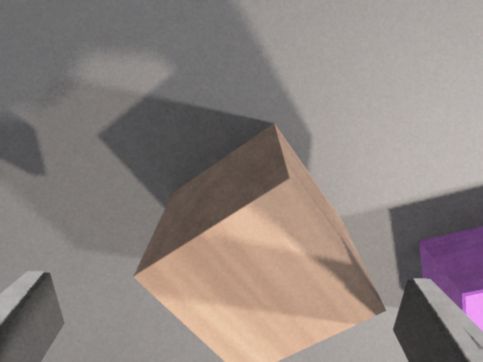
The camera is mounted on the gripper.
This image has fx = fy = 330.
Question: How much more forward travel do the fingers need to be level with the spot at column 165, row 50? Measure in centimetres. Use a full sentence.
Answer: The approach-axis offset between the TCP and the spot at column 165, row 50 is 4.6 cm.

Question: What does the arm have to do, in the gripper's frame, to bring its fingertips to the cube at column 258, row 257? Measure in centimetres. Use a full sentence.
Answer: In gripper coordinates, the offset from the fingertips to the cube at column 258, row 257 is 0.7 cm to the right, 1.3 cm up and 0.0 cm forward.

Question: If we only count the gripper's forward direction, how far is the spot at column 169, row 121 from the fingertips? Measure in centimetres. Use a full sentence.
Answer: The fingertips would come level with the spot at column 169, row 121 after a forward move of 4.5 cm.

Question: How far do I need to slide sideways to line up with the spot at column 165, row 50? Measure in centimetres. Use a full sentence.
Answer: The sideways correction needed to align the end effector with the spot at column 165, row 50 is 2.0 cm to the left.

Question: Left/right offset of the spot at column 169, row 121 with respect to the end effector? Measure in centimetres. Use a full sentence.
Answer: The horizontal offset in the image from the tool tip to the spot at column 169, row 121 is 2.1 cm to the left.

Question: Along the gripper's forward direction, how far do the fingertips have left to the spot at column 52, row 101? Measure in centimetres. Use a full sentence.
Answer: Depth-wise, along the approach, the spot at column 52, row 101 lies in front of the fingers by 4.6 cm.

